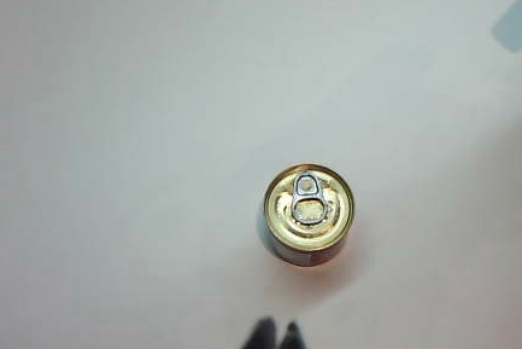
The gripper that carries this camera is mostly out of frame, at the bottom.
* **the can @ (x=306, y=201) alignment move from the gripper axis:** 0.6cm to the left, 9.6cm down.
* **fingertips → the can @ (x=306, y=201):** 19.4cm.
